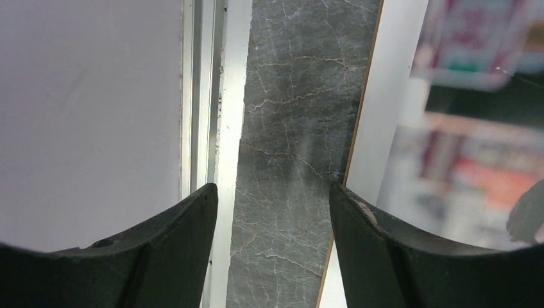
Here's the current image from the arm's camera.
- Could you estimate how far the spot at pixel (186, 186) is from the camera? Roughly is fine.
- Roughly 26cm from the viewpoint.
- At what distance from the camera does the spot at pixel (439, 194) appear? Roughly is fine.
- Around 13cm.
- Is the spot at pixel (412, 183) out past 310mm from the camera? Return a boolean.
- False
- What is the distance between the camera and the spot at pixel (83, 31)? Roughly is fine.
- Somewhere near 15cm.
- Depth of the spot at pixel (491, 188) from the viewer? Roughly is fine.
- Somewhere near 12cm.
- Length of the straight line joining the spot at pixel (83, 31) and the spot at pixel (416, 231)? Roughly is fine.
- Around 19cm, point to point.
